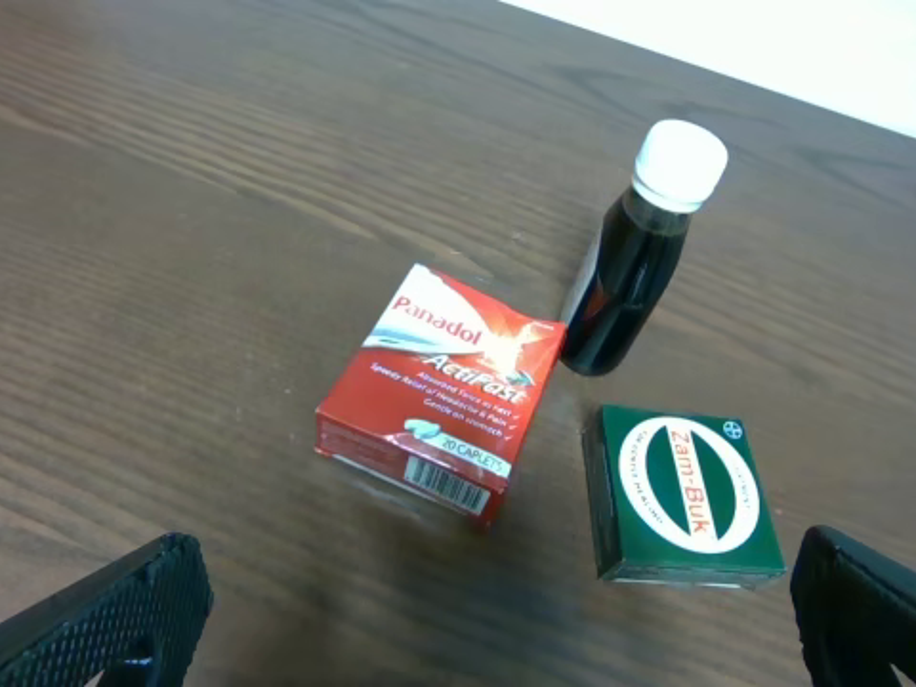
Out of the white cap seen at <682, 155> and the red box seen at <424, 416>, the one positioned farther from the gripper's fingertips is the white cap.
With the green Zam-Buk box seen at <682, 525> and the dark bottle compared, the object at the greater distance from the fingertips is the dark bottle.
